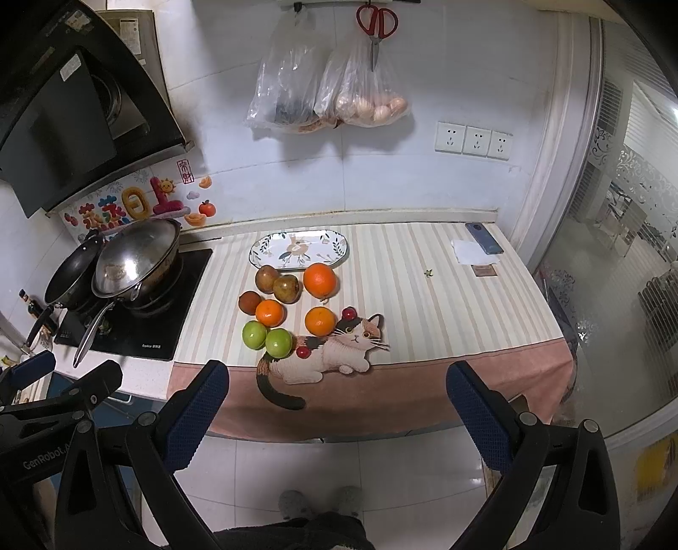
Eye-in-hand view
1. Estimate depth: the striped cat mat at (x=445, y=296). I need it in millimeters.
611
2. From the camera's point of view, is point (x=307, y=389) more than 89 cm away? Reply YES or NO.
NO.
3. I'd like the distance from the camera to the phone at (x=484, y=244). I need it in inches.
28.6
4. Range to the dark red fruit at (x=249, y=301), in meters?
0.583
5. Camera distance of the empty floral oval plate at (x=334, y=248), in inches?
29.0
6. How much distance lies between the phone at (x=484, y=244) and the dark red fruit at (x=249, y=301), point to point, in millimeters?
704
